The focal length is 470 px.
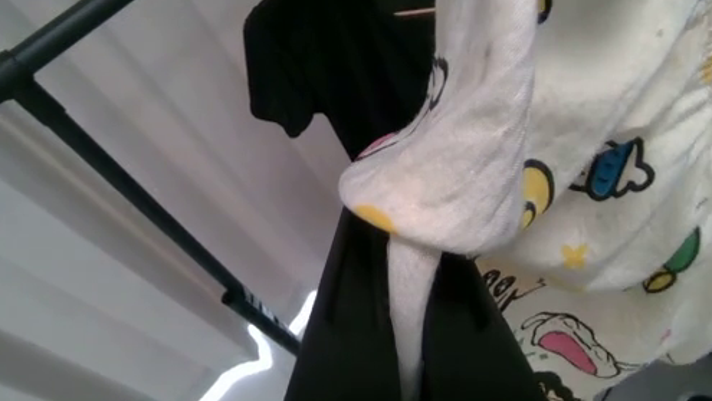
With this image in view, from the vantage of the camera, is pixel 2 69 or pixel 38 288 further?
pixel 38 288

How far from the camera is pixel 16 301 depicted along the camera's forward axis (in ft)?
2.925

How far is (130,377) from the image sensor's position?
3.812 feet

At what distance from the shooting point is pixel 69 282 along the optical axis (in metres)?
0.938

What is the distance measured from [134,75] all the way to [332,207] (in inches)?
24.19

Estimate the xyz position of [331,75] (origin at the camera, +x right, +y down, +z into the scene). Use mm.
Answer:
(-38, -194, 717)

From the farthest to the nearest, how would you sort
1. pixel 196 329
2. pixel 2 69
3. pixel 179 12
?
1. pixel 196 329
2. pixel 179 12
3. pixel 2 69

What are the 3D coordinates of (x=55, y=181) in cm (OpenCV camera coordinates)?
(-56.3, -3.5, 84.9)

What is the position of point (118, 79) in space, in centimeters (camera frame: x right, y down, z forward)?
(-43.4, -22.1, 83.2)

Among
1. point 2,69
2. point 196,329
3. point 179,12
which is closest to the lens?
point 2,69

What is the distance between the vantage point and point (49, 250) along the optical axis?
880 mm

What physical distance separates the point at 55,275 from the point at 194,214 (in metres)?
0.303

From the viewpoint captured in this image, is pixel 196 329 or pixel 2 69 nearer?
pixel 2 69

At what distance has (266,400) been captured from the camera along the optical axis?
1.270 metres

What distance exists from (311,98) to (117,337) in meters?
0.768

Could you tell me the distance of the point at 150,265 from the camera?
1.052 meters

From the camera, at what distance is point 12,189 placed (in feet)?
2.581

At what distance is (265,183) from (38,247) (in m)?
0.487

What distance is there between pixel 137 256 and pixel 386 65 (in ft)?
2.320

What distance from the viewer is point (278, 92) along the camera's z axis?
744 millimetres

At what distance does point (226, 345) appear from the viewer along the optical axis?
1.302 m

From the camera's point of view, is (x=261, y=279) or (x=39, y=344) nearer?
(x=39, y=344)

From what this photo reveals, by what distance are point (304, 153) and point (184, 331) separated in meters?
0.554
